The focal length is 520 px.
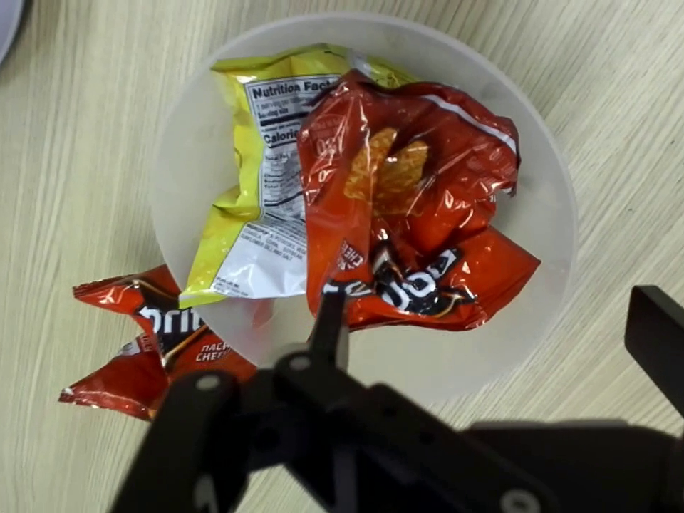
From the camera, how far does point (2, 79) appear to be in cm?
35.7

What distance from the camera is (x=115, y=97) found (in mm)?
340

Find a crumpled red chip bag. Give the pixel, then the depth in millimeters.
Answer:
(421, 186), 228 millimeters

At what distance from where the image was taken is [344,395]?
0.327ft

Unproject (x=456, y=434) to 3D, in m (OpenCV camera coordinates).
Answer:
(0.019, 0.030, 0.086)

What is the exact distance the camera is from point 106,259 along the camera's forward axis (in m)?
0.410

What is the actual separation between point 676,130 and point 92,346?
458mm

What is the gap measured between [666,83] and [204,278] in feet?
0.837

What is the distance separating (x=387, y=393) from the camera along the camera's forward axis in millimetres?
98

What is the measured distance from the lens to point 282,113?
0.237 m

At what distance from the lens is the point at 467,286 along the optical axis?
23.2 centimetres

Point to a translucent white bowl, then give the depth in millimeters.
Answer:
(385, 363), 336 millimeters

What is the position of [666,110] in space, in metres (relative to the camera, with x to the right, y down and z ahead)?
(0.168, -0.076, 0.257)

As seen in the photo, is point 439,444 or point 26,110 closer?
point 439,444

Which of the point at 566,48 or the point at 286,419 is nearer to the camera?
the point at 286,419

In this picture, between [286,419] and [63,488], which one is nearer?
[286,419]

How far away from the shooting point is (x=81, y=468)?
56.2 cm

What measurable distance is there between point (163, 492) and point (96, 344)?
0.418m

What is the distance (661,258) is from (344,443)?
0.276 m
